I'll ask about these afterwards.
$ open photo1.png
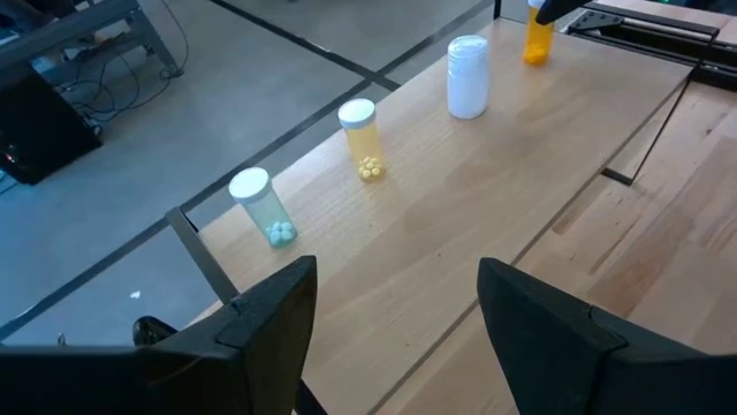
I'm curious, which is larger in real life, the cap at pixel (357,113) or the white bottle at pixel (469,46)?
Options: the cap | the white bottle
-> the white bottle
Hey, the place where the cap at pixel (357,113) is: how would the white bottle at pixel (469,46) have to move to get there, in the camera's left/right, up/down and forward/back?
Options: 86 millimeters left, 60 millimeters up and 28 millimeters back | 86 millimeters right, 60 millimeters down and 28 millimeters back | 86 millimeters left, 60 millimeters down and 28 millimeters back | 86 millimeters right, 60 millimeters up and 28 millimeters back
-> 86 millimeters left, 60 millimeters down and 28 millimeters back
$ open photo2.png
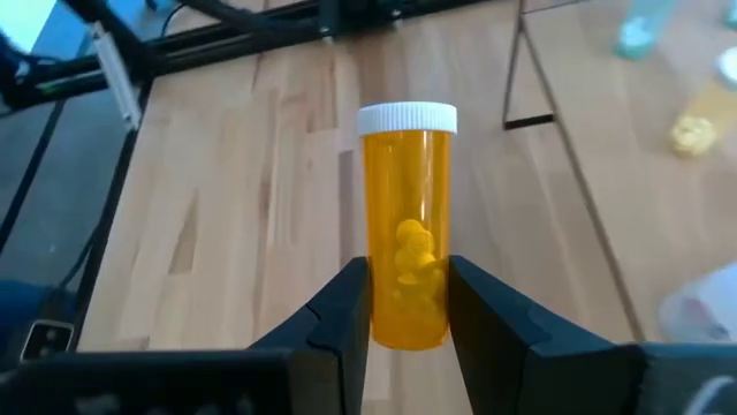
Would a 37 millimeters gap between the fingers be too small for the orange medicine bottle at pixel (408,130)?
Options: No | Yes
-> No
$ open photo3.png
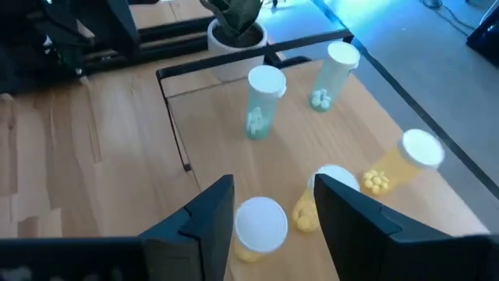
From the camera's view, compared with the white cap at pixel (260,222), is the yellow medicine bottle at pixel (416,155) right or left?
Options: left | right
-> right
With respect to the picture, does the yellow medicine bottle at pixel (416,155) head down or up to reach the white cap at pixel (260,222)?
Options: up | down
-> down
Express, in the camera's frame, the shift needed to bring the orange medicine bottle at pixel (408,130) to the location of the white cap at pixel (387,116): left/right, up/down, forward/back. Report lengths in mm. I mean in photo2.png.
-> 5 millimeters left, 4 millimeters up and 1 millimeter forward.
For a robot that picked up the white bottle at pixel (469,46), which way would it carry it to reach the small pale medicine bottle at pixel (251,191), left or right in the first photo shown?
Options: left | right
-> left
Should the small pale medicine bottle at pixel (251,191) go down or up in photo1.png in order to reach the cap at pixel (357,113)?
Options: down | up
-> up
